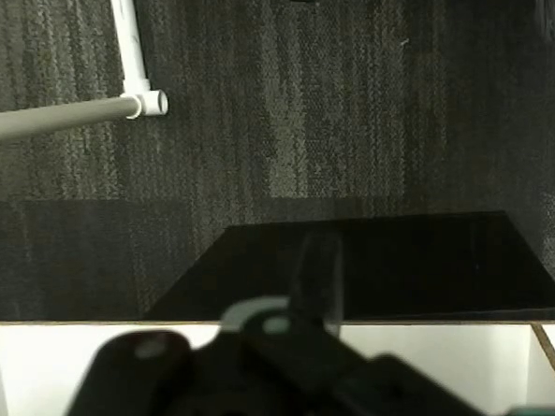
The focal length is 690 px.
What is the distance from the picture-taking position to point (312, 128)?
1.212 meters

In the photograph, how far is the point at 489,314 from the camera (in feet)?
2.473

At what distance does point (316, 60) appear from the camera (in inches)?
46.60

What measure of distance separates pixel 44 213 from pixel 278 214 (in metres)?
0.421

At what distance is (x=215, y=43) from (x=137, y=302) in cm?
50.4

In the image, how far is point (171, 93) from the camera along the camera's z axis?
4.067ft

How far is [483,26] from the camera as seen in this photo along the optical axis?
1122 mm

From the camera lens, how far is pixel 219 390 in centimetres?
11.3

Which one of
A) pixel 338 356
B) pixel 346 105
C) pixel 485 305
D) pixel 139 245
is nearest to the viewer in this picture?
pixel 338 356

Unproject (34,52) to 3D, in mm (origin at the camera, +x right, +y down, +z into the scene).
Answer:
(-403, -262, 1263)

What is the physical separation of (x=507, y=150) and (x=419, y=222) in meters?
0.203

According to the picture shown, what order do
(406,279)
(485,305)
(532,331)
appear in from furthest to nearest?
(406,279)
(485,305)
(532,331)

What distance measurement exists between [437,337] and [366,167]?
1.706ft

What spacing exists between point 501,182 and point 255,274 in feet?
1.607

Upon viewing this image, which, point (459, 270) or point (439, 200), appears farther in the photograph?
point (439, 200)

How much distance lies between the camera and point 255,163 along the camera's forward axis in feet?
4.081

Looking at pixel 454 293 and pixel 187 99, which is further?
pixel 187 99

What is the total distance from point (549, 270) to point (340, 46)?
55.3 centimetres

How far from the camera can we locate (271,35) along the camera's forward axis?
1.187 metres

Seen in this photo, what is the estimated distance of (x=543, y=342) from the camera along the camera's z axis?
2.190ft

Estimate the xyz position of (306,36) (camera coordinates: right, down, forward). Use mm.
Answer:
(51, -289, 1177)

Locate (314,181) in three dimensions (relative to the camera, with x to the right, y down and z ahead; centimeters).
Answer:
(6.8, -4.7, 123.4)

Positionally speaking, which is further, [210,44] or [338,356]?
[210,44]
